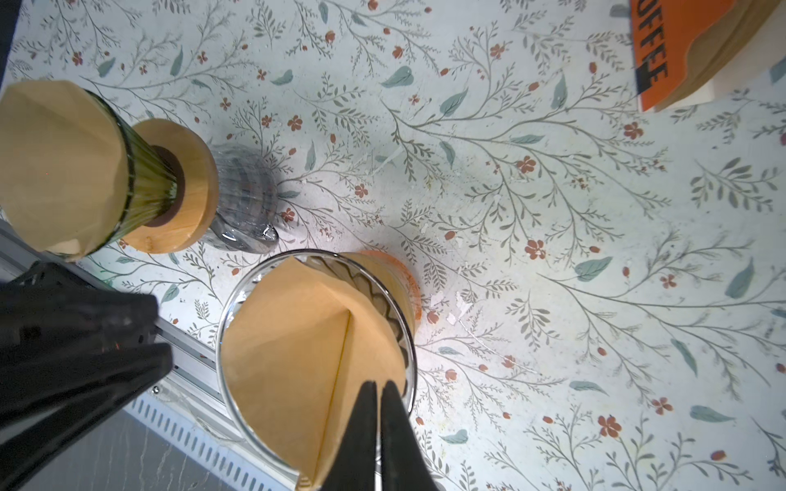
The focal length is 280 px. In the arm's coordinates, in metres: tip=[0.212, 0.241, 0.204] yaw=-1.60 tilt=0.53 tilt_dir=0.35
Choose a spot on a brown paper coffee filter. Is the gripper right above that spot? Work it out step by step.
Brown paper coffee filter: pixel (64, 169)
Spot straight below the gripper: (392, 355)
Gap right in the image ≈ -0.186 m
Gap up in the image ≈ 0.089 m
Image right, in the arm's axes = (cos(yaw), sin(yaw)) = (cos(-1.60), sin(-1.60)) = (-0.029, -1.000)
Image up, in the arm's axes = (-sin(yaw), cos(yaw)) = (1.000, -0.029)
Move = gap right × image right + gap up × image up = -0.186 × (-0.029, -1.000) + 0.089 × (1.000, -0.029) = (0.094, 0.183) m
New position = tip + move = (0.212, 0.241) + (0.094, 0.183) = (0.306, 0.424) m
Distance to move = √(0.094² + 0.183²) = 0.206 m
Lined up (within 0.02 m)? 0.206 ≥ 0.02, so no
